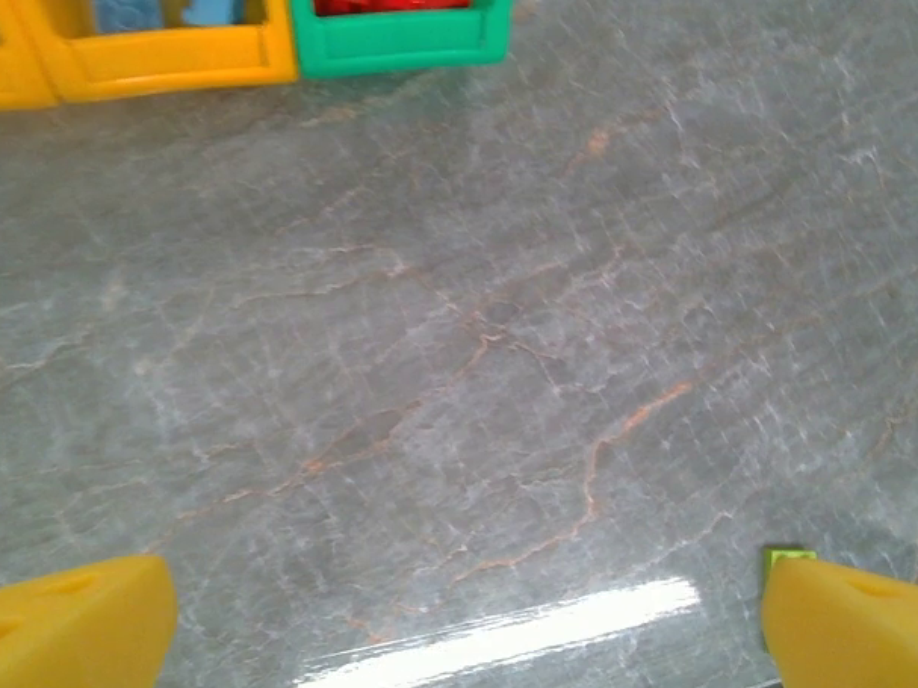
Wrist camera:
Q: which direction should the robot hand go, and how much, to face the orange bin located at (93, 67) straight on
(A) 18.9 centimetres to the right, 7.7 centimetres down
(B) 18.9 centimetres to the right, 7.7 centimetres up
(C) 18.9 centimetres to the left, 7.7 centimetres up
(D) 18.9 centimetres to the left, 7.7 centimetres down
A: (C) 18.9 centimetres to the left, 7.7 centimetres up
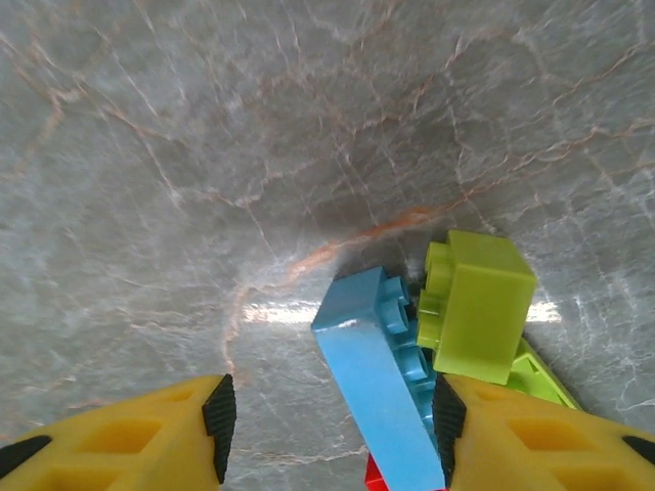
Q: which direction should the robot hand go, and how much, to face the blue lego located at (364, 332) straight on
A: 0.9 centimetres to the right, 0.3 centimetres up
